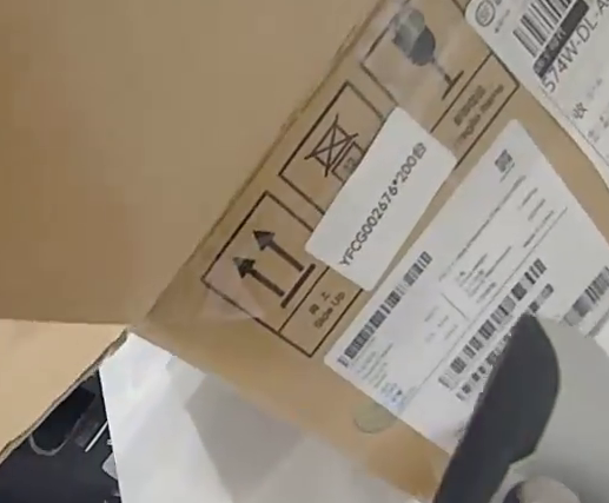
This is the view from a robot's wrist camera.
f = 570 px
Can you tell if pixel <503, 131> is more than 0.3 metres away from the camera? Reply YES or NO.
NO.
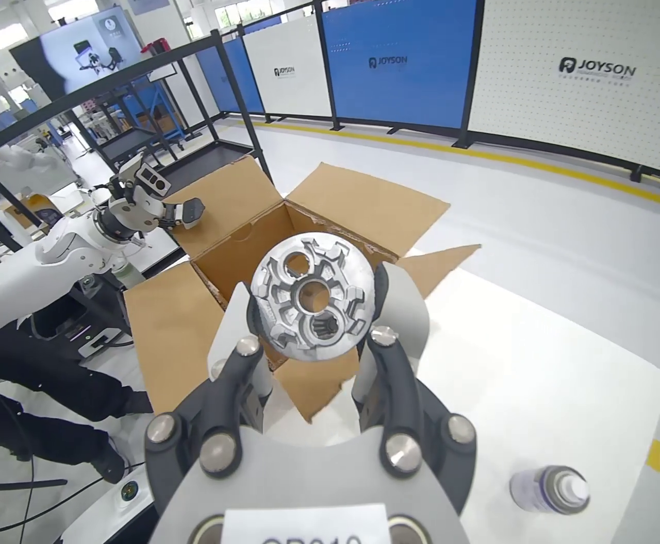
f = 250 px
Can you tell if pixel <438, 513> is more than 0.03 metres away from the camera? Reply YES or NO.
YES.
